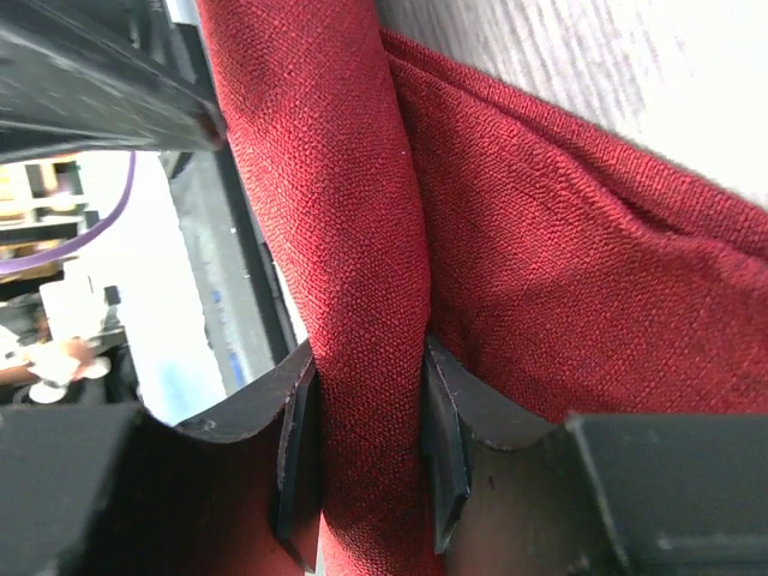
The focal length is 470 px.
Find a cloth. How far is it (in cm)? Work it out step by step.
Position in the image: (588, 275)
Edges: (292, 293), (726, 193)
Apparent size = √((726 - 292)² + (293 - 193)²) = 445 px
Actual size ≈ 8.7 cm
Distance from the camera = focal length × actual size / apparent size = 470 × 8.7 / 445 = 9.2 cm
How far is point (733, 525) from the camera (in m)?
0.029
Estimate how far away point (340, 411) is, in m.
0.107
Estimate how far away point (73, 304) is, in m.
0.886
